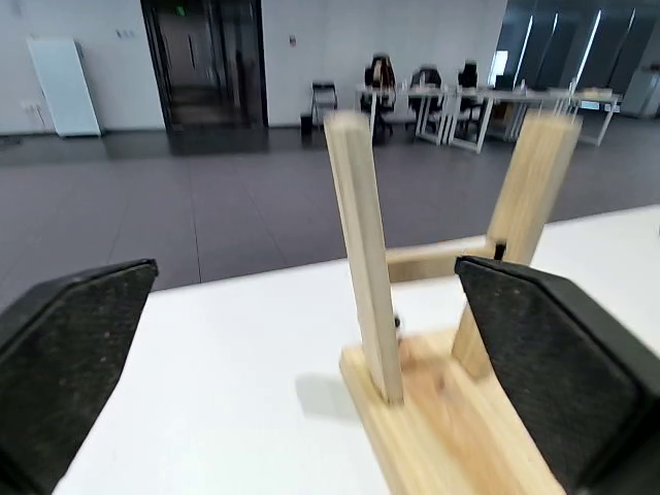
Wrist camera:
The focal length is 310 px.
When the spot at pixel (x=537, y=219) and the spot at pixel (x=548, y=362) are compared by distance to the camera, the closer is the spot at pixel (x=548, y=362).
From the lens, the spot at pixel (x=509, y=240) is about 26.6 cm away.
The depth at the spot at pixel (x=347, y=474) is 24.3 cm.
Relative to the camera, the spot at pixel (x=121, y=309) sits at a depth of 8.1 cm.
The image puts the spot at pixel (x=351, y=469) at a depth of 24.6 cm.
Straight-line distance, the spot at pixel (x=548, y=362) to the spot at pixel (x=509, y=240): 23.5 cm.
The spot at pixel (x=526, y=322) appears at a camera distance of 6.9 cm.
